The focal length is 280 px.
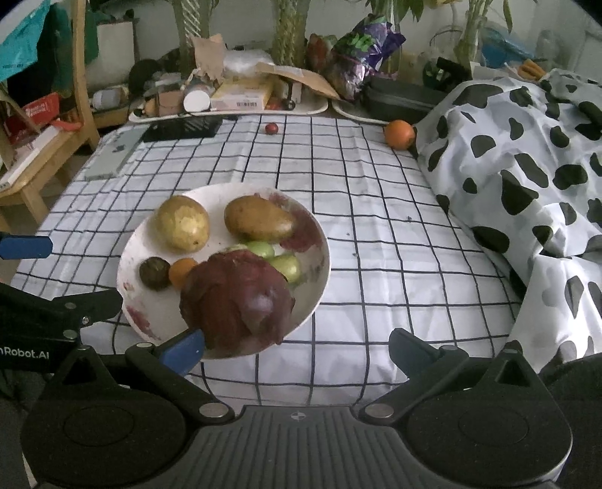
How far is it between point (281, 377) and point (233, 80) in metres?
0.579

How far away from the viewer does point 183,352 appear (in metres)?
0.104

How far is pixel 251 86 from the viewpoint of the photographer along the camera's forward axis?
0.492 m

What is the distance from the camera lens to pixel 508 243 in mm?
260

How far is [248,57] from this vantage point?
510 millimetres

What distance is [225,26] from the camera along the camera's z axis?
78.9cm

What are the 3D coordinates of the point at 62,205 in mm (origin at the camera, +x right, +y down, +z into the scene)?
(-374, -91, 328)

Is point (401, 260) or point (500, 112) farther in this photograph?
point (500, 112)

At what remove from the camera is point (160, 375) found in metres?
0.069

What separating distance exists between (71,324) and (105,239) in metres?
0.237

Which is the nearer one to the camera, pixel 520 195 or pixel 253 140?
pixel 520 195

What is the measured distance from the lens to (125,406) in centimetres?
4.8

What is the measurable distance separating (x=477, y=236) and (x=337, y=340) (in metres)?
0.234

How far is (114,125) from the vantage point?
77.3 cm

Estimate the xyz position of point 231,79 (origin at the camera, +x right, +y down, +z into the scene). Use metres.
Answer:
(-0.142, -0.396, 0.507)

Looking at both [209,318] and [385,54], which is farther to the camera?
[385,54]

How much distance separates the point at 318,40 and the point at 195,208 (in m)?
0.814

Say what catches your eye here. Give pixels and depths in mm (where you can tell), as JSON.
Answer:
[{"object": "wooden chair", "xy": [55, 154]}, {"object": "big dark red fruit", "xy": [236, 301], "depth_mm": 161}, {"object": "white plate", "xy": [320, 278], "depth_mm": 242}, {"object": "small red fruit", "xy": [271, 128], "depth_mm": 431}, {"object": "dark round fruit", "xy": [154, 272], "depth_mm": 237}, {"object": "cow-print blanket", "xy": [527, 158], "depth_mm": 313}]
